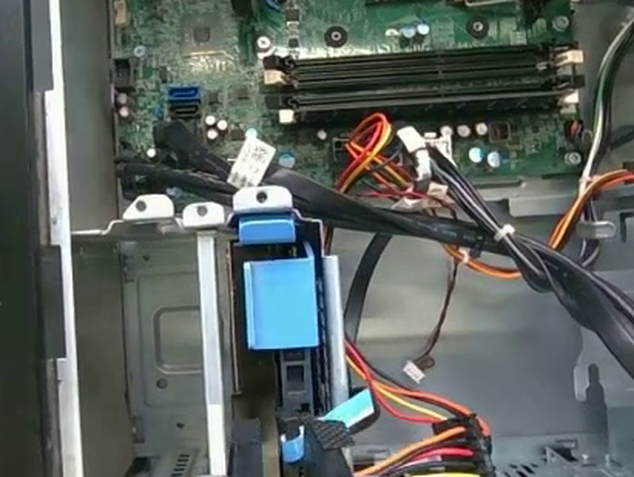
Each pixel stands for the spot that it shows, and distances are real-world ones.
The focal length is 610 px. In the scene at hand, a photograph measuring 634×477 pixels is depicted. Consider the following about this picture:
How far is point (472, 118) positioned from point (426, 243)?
0.234 feet

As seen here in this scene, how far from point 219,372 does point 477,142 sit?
20.4 cm

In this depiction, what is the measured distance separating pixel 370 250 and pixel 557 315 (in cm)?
12.3

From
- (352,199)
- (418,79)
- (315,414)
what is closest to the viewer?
(315,414)

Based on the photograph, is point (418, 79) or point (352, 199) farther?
point (418, 79)

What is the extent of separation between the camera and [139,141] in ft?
1.037

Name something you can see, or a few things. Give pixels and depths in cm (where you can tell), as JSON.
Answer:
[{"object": "disk", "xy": [281, 301], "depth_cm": 18.2}, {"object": "blue-ended wire", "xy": [358, 408]}, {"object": "cage", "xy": [161, 348], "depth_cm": 33.1}]

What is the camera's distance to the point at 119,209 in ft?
1.058

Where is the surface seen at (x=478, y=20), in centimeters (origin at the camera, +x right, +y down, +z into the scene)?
(8.6, -11.6, 33.2)

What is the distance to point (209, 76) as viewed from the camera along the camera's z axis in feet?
1.051

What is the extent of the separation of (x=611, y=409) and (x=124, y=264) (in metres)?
0.266

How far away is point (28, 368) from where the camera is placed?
0.526ft

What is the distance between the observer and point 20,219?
16.0 centimetres

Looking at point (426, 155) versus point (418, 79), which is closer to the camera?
point (426, 155)

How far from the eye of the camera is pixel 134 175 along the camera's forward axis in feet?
0.899

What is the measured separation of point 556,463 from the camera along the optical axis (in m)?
0.334

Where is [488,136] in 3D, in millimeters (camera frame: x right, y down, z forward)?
(88, -53, 327)

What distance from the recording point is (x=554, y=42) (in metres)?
0.323
